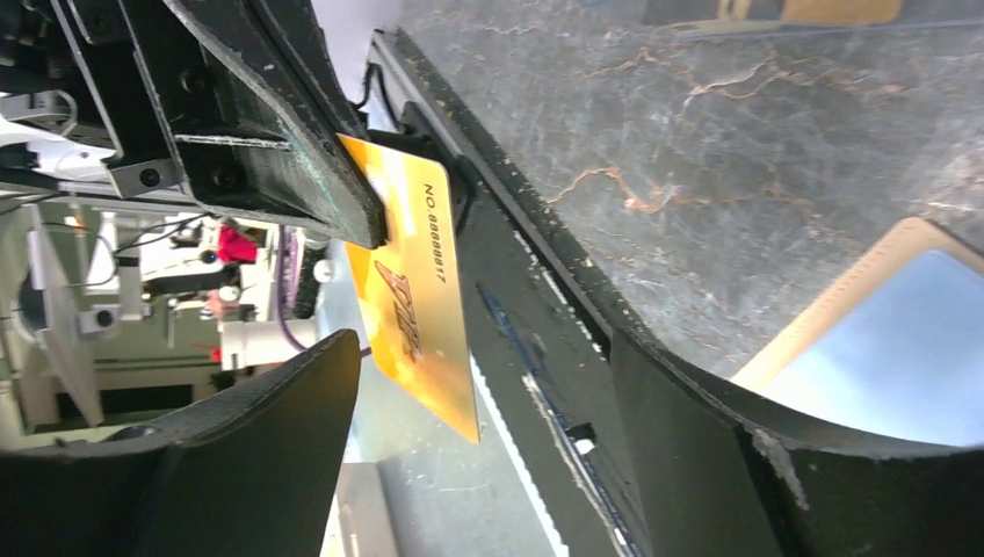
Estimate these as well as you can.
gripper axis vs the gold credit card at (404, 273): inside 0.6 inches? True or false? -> false
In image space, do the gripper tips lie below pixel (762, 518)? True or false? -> false
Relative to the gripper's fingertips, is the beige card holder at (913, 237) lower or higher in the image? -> higher
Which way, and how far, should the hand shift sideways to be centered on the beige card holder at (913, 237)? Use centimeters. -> 14.5 centimeters to the right
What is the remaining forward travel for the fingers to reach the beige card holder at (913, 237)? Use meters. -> 0.037 meters
